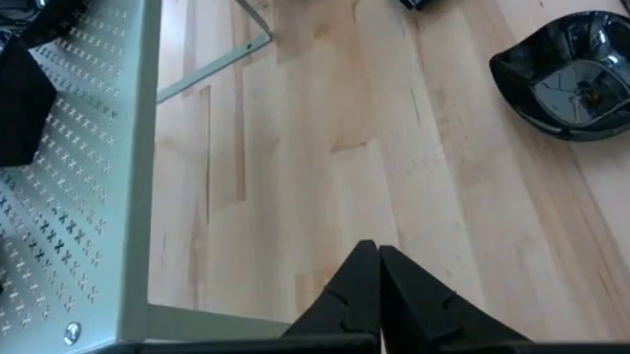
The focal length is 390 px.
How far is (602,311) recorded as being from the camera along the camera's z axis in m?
0.195

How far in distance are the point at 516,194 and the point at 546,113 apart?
0.053 m

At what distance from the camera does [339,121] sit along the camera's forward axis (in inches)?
13.18

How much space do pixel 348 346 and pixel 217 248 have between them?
331 mm

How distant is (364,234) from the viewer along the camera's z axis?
284 millimetres

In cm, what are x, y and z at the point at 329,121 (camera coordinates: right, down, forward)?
(1.3, -4.8, 34.0)

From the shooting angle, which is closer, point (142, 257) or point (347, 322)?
point (347, 322)

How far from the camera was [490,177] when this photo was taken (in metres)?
0.252

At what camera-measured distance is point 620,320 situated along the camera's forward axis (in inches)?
7.45

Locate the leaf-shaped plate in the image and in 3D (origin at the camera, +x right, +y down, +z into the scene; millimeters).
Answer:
[584, 75], at (165, -63, 227)

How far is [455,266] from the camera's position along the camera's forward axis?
24.2 cm

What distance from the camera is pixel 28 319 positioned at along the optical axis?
191 mm

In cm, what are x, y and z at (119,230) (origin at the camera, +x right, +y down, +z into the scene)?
(-8.6, 2.4, 17.8)

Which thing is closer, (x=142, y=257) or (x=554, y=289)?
(x=142, y=257)

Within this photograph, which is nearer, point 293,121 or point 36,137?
point 36,137

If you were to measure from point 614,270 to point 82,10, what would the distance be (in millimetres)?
377

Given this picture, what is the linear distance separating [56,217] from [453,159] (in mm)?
242

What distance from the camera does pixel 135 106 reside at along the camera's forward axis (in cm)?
21.0

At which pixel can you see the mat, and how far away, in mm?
(66, 153), 230 mm
